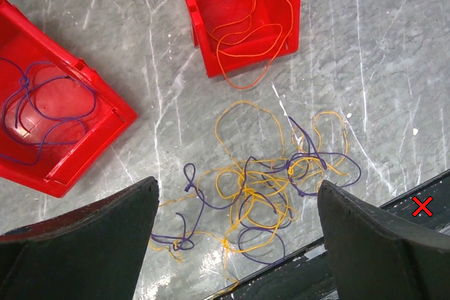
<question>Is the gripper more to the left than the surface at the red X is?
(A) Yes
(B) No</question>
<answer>A</answer>
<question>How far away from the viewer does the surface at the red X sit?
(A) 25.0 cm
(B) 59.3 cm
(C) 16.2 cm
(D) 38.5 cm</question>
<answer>D</answer>
